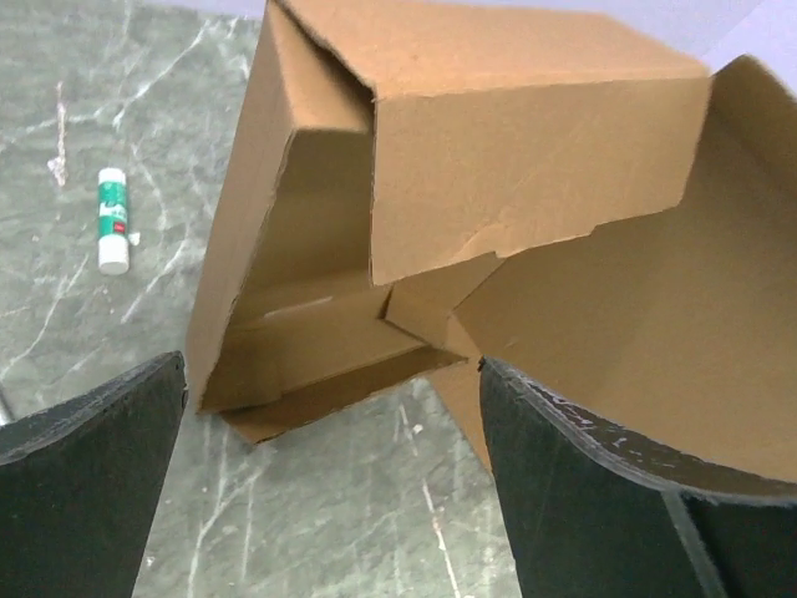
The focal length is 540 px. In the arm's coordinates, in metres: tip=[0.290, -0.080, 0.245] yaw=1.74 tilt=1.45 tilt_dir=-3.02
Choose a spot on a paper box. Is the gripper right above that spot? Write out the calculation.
Paper box: at (461, 131)
Spot straight below the gripper: (204, 511)
Error right in the image ≈ 0.030 m
Error up in the image ≈ 0.072 m
Image right, in the arm's axes = (cos(yaw), sin(yaw)) = (cos(1.74), sin(1.74)) = (-0.168, 0.986)
Image up, in the arm's axes = (-sin(yaw), cos(yaw)) = (-0.986, -0.168)
Move = error right × image right + error up × image up = 0.030 × (-0.168, 0.986) + 0.072 × (-0.986, -0.168) = (-0.076, 0.017) m
New position = tip + move = (0.290, -0.080) + (-0.076, 0.017) = (0.214, -0.063) m
Distance to move = √((-0.076)² + 0.017²) = 0.078 m
Lined up (within 0.02 m)? 0.078 ≥ 0.02, so no
